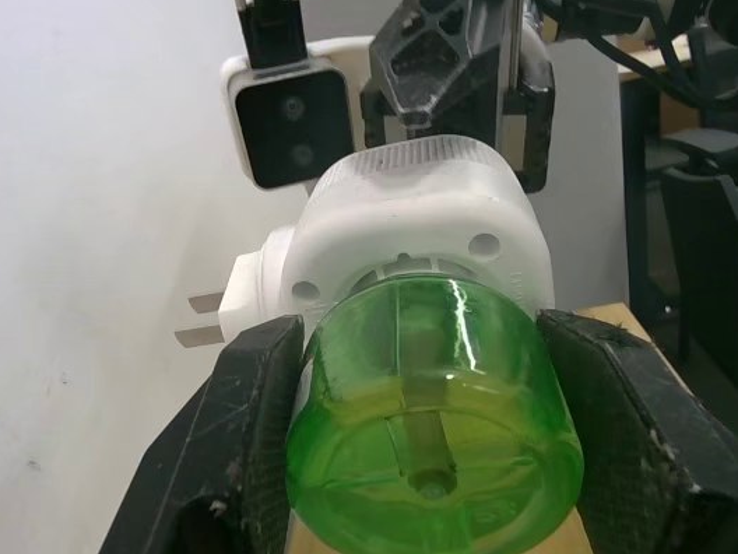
The spot at pixel <294, 384> sits 8 cm from the camera.
From where the picture was taken, the spot at pixel <473, 329> is about 8 cm away.
Looking through the camera, the spot at pixel <580, 399> is about 8 cm away.
Measured in 3D, the distance from the spot at pixel <408, 363> to the spot at pixel <577, 319> is 3 cm.
The camera depth at the spot at pixel <502, 516> is 8 cm.
The distance between the lens and the spot at pixel <408, 363> is 7 cm.
The camera depth at the spot at pixel <577, 319> is 9 cm.
Along the camera's viewing axis, the spot at pixel <399, 453> is 7 cm out.
